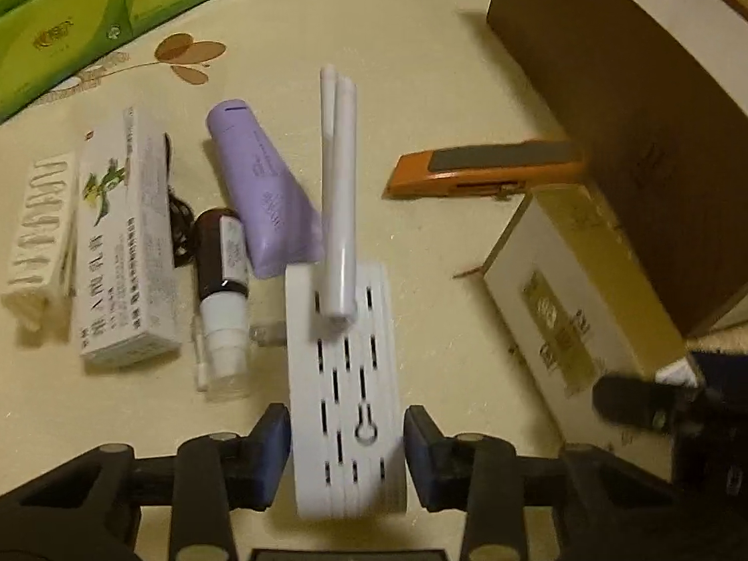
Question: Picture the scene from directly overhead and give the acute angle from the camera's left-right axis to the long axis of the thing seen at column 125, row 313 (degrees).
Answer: 75 degrees

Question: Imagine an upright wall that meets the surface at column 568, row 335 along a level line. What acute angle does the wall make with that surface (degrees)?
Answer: 9 degrees

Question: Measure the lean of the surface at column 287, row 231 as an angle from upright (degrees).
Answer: 70 degrees

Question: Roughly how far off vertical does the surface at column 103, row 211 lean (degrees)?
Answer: 66 degrees

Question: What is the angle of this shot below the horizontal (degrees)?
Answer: 56 degrees

